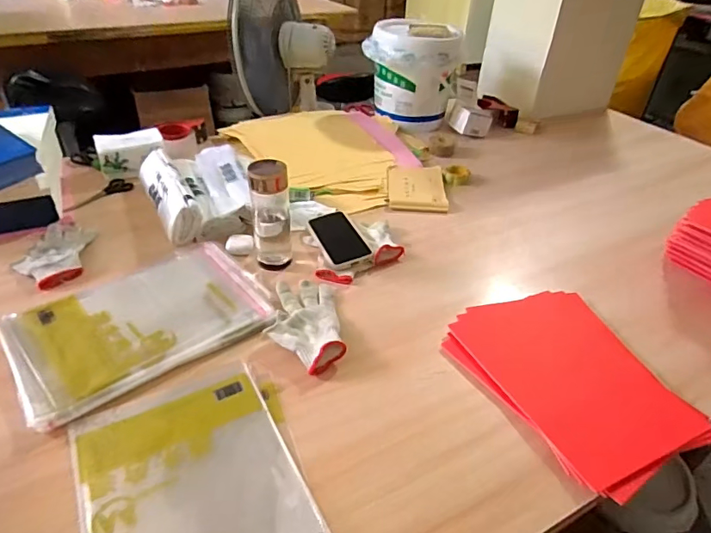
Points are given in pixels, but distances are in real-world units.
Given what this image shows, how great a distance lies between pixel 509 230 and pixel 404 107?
0.534 metres

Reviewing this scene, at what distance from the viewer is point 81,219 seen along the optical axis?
3.127 ft

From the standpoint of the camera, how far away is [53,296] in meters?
0.771

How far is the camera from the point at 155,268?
837 millimetres

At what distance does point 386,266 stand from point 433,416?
0.317 m

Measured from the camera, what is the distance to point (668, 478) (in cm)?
112.7

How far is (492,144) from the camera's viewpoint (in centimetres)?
133.8

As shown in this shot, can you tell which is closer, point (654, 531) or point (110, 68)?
point (654, 531)

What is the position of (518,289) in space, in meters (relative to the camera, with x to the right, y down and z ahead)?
(0.286, 0.040, 0.844)

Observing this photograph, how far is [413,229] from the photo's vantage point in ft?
3.189

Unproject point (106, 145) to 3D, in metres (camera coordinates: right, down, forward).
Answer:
(-0.551, -0.267, 1.066)

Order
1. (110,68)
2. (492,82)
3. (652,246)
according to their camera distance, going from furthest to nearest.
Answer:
(110,68) > (492,82) > (652,246)

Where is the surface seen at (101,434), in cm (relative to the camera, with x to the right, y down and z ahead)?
(-30.9, 20.5, 58.6)

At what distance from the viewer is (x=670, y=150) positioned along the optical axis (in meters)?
1.429

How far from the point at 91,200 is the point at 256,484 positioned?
0.754m

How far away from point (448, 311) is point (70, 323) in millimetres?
580

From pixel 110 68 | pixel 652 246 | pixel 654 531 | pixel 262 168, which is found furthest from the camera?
pixel 110 68

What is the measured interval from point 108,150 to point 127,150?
0.039 meters

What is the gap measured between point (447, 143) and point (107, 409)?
3.334ft

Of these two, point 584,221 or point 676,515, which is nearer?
point 584,221

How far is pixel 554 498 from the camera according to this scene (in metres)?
0.554

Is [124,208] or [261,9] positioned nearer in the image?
[124,208]

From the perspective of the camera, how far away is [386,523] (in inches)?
21.02
